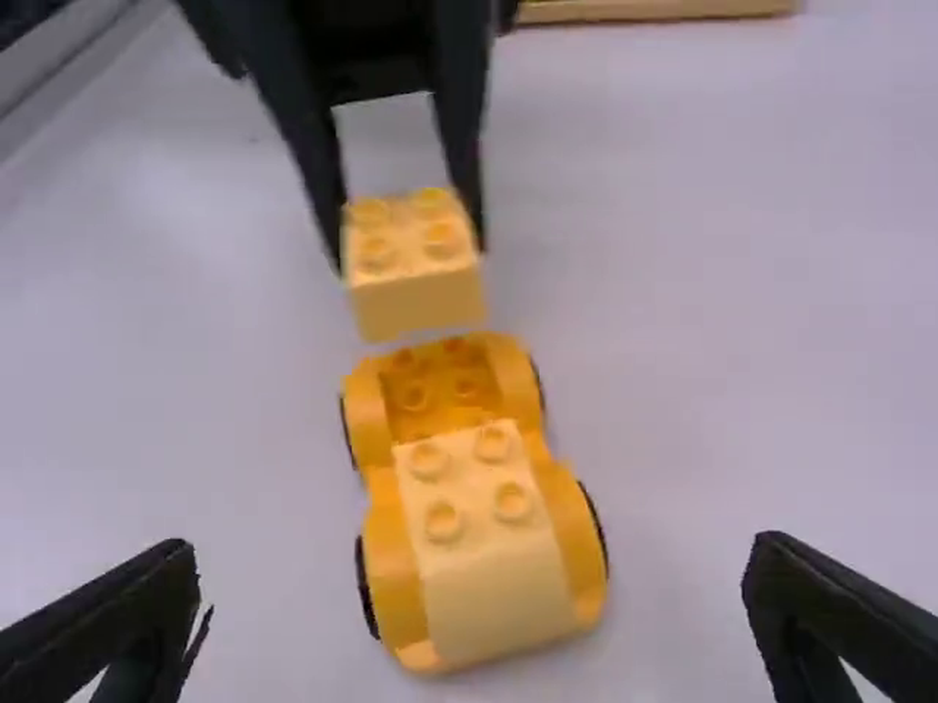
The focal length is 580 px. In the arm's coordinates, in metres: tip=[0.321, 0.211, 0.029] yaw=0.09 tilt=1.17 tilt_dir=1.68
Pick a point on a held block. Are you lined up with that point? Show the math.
Held block: pixel (419, 300)
Where the gripper would land if lowered straight down: (484, 652)
Error right in the picture ≈ -0.014 m
Error up in the picture ≈ 0.066 m
Picture right, in the arm's axes = (cos(yaw), sin(yaw)) = (cos(0.09), sin(0.09)) = (0.996, 0.090)
Picture up, in the arm's axes = (-sin(yaw), cos(yaw)) = (-0.090, 0.996)
Move = error right · picture right + error up · picture up = -0.014 · (0.996, 0.090) + 0.066 · (-0.090, 0.996) = (-0.020, 0.064) m
Goal = tip + move = (0.321, 0.211) + (-0.020, 0.064) = (0.301, 0.275) m
Distance to move = √((-0.020)² + 0.064²) = 0.067 m
Lined up (within 0.02 m)? 0.067 ≥ 0.02, so no
